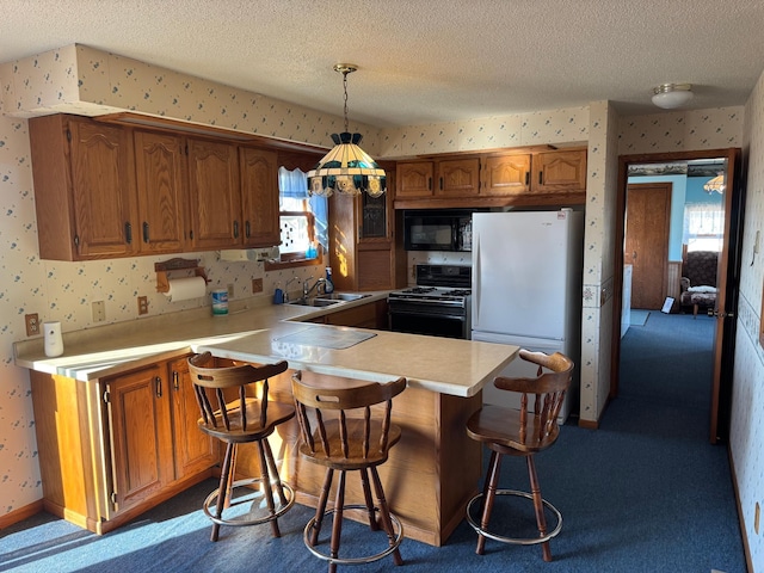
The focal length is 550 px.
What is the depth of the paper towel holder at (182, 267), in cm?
363.7
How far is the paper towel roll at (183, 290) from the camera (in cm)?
361.7
